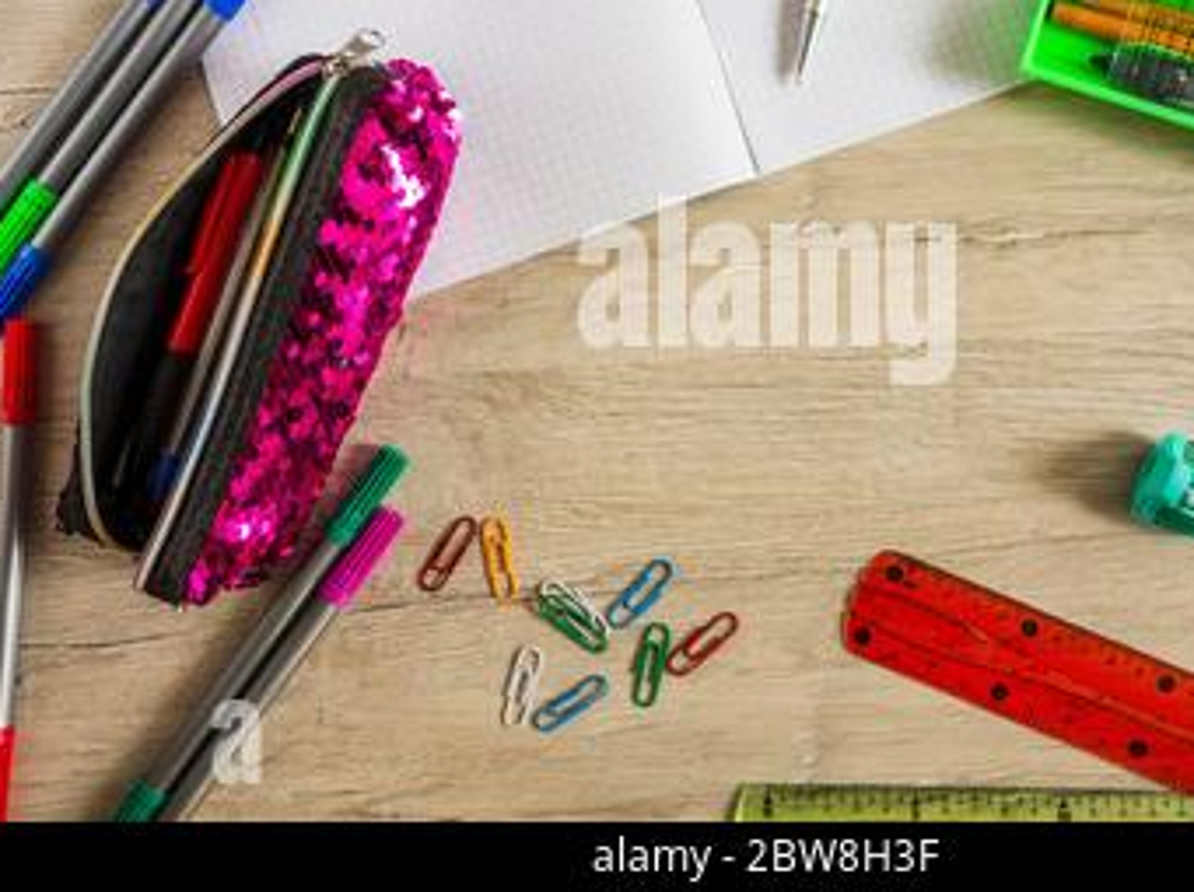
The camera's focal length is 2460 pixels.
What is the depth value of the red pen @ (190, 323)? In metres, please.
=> The depth is 0.865 metres.
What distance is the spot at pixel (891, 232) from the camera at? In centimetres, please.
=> It's roughly 92.5 centimetres from the lens.
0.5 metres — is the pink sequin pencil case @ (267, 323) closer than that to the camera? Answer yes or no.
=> no
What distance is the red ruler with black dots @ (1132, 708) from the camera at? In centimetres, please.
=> That's 90.7 centimetres.
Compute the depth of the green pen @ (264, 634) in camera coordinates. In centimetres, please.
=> Approximately 90.9 centimetres.
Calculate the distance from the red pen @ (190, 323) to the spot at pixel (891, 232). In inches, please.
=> That's roughly 10.2 inches.
